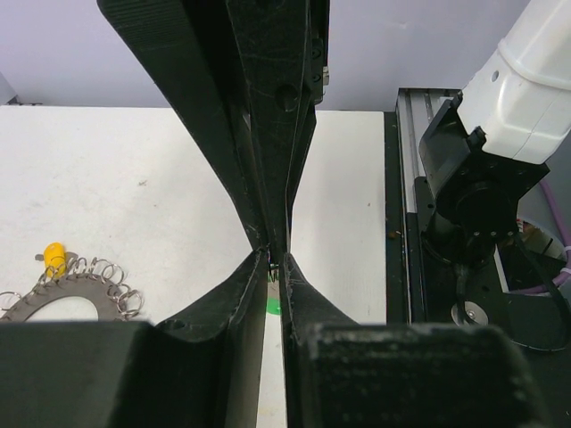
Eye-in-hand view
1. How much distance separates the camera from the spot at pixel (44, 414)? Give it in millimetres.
29 mm
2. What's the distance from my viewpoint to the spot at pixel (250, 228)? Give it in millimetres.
153 mm
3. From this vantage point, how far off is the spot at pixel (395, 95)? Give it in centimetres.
57.0 cm
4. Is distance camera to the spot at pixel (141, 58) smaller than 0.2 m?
yep
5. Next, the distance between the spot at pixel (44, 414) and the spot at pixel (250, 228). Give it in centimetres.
12.5 cm
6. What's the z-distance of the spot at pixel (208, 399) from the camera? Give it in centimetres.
6.0 cm
